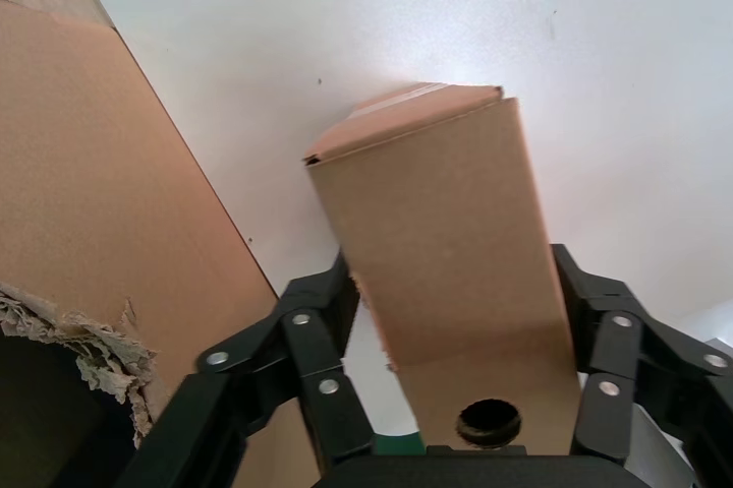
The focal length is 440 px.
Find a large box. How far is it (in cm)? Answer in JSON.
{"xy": [418, 168], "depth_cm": 10.7}
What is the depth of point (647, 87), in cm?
35.6
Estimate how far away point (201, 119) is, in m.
0.323
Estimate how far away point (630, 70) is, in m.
0.349
